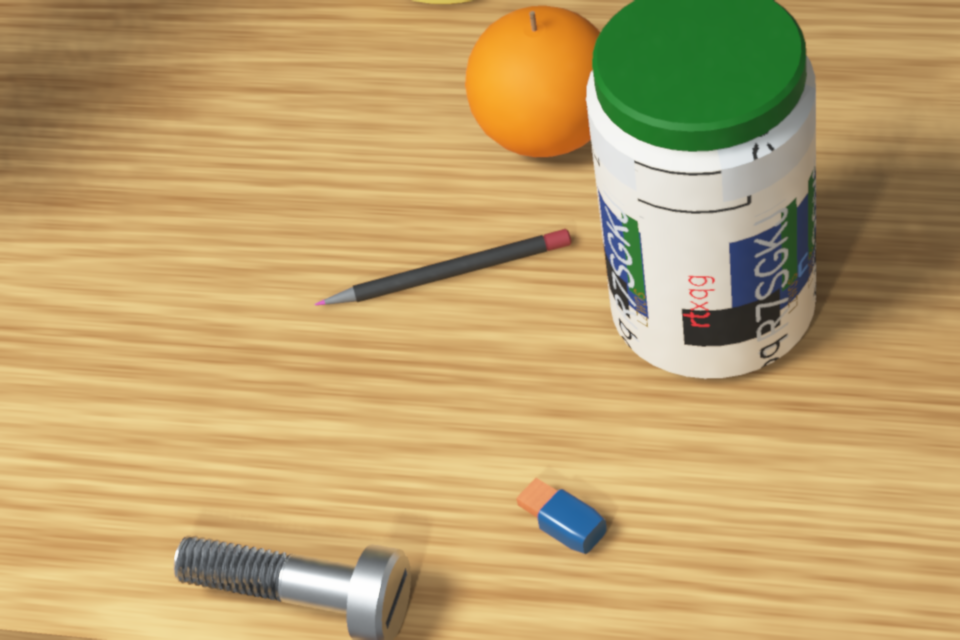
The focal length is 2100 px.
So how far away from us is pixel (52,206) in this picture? 100.6 centimetres
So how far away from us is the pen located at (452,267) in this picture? 94.1 centimetres
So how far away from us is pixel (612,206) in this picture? 83.4 centimetres
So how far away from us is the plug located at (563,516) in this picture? 84.1 centimetres
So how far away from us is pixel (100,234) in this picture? 99.0 centimetres
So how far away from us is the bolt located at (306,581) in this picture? 82.0 centimetres
